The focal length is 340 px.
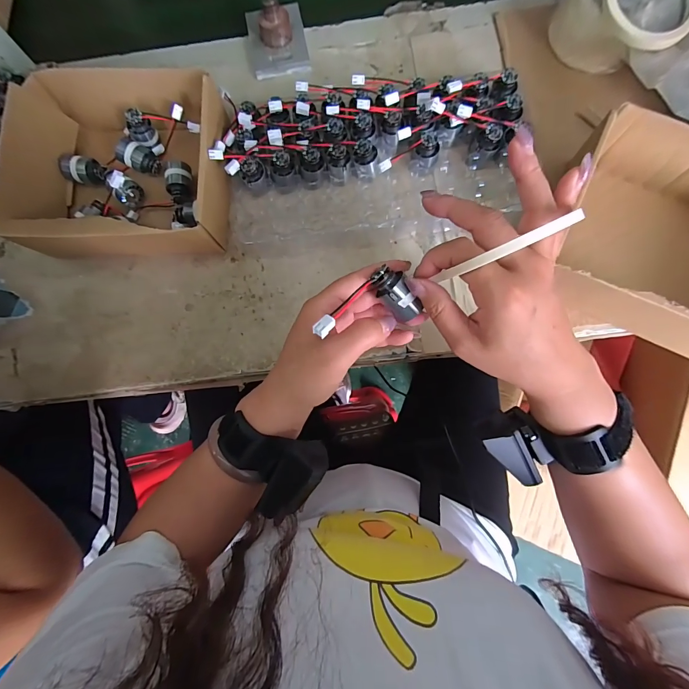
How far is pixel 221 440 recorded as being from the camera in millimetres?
275

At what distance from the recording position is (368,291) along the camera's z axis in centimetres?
28.0

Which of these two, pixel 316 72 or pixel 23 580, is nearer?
pixel 23 580

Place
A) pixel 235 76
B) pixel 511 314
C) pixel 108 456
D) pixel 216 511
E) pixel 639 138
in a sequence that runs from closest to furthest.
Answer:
1. pixel 511 314
2. pixel 216 511
3. pixel 639 138
4. pixel 235 76
5. pixel 108 456

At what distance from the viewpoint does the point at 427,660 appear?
18.9cm

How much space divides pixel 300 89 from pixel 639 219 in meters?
0.40

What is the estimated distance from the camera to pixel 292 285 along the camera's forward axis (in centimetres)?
38.5

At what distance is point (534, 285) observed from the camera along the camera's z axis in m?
0.21

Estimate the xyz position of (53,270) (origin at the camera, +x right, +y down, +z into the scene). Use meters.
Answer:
(-0.334, -0.086, 0.381)

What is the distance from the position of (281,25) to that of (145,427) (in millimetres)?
1066

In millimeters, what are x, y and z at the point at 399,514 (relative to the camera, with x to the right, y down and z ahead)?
(55, 173, 360)

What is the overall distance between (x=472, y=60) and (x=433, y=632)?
57.1 centimetres

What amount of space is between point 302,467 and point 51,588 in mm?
276

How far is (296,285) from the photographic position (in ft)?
1.27

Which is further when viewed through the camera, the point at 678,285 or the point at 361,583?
the point at 678,285

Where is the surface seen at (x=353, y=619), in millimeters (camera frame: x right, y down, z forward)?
(5, 158, 203)

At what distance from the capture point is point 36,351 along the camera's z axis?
14.92 inches

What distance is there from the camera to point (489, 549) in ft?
1.37

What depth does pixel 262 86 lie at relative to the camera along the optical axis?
0.42 meters

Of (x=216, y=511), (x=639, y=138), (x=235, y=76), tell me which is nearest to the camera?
(x=216, y=511)

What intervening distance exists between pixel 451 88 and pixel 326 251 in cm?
21.5

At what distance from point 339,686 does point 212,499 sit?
5.88 inches

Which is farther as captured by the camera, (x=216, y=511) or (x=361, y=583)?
(x=216, y=511)
